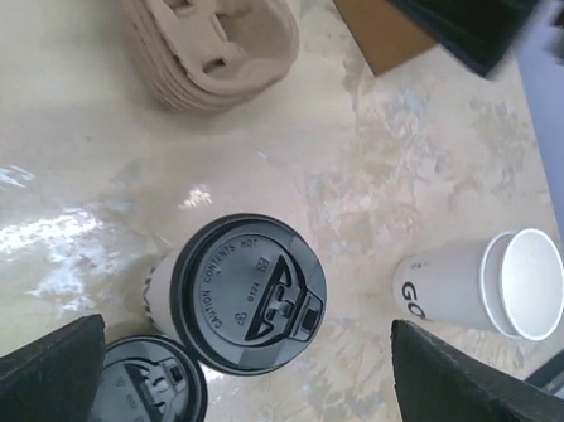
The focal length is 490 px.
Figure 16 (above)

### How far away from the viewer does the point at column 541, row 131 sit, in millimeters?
695

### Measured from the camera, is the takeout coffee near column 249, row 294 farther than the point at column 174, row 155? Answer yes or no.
no

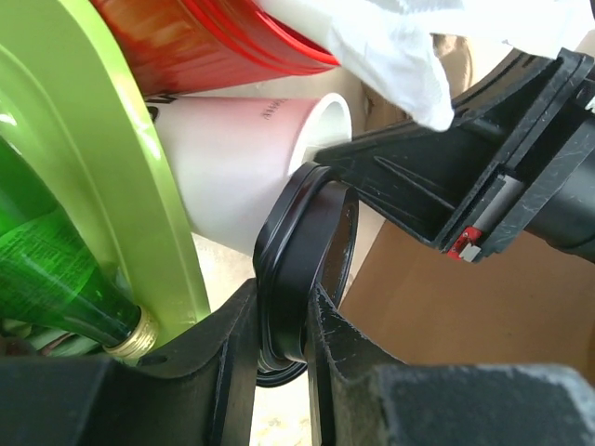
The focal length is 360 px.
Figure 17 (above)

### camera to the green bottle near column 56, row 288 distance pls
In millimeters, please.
158

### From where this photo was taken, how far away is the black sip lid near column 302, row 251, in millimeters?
125

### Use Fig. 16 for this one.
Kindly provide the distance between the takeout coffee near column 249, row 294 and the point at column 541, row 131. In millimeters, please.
598

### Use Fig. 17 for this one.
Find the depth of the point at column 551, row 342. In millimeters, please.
256

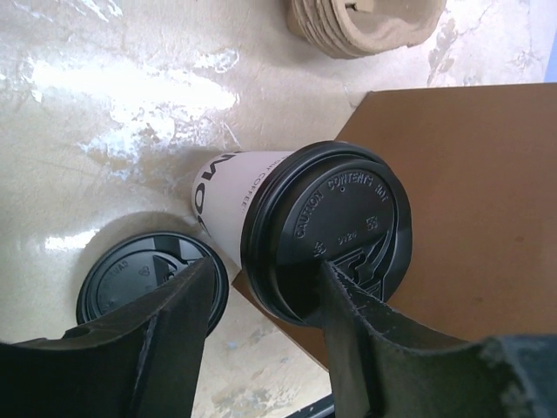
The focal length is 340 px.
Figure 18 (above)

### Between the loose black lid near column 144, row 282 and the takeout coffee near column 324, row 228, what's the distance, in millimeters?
137

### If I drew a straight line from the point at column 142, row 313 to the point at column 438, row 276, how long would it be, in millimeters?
146

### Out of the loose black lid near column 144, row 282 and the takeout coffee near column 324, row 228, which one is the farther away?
loose black lid

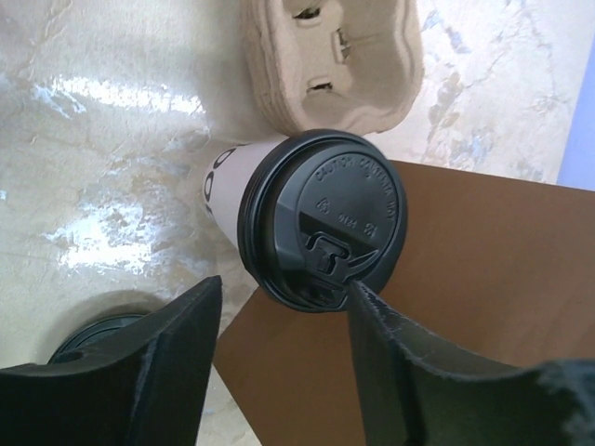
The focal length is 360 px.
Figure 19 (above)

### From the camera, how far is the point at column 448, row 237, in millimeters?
214

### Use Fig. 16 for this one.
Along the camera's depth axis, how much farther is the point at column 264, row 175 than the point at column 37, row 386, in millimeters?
319

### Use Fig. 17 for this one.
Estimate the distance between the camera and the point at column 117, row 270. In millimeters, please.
209

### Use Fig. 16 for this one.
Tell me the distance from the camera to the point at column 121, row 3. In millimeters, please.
319

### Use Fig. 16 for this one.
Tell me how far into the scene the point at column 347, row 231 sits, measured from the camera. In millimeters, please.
458

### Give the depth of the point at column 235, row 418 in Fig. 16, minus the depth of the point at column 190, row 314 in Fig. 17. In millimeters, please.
191

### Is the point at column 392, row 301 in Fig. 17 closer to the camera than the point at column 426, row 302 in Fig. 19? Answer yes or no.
no

